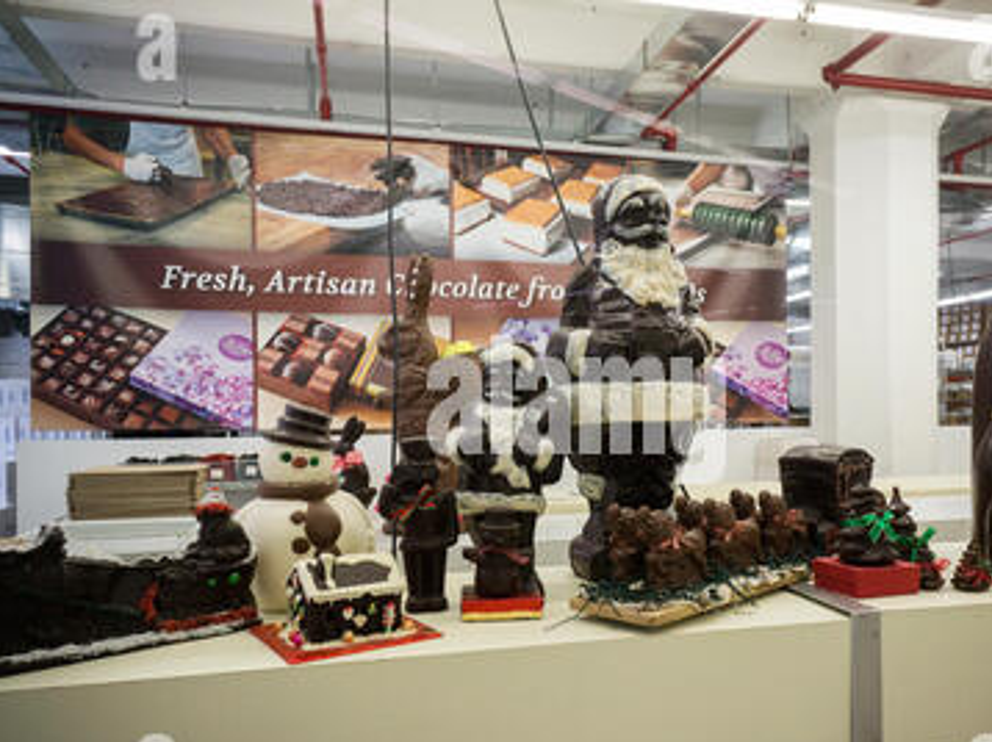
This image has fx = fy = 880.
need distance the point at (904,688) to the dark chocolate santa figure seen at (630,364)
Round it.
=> ~0.9 meters
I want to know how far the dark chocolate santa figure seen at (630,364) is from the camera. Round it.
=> It's roughly 1.9 meters from the lens.
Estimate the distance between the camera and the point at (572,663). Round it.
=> About 1.6 meters from the camera.
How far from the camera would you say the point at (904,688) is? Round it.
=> Approximately 1.8 meters.
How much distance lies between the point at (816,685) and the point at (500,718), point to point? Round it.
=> roughly 0.6 meters
